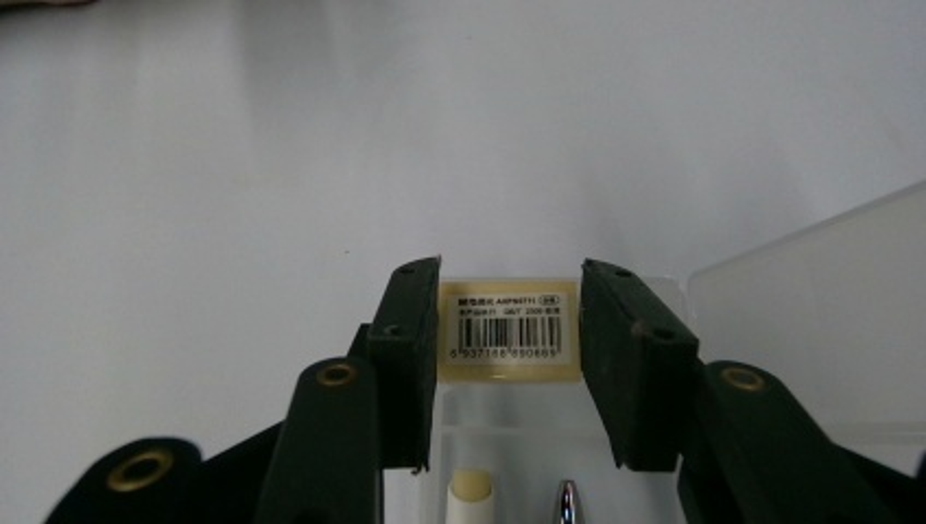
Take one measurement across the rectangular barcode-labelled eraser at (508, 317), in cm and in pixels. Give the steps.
Real size ~ 1.9 cm
Edge pixels: (508, 282), (508, 380)
Apparent size = 380 - 282 = 98 px
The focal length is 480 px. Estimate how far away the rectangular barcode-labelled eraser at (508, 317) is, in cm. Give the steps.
Depth = focal length * real size / apparent size = 480 * 1.9 / 98 = 9.3 cm
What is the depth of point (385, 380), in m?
0.066
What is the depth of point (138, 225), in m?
0.180
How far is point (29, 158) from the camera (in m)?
0.197
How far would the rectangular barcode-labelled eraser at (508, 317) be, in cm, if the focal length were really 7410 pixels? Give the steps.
Depth = focal length * real size / apparent size = 7410 * 1.9 / 98 = 143.7 cm
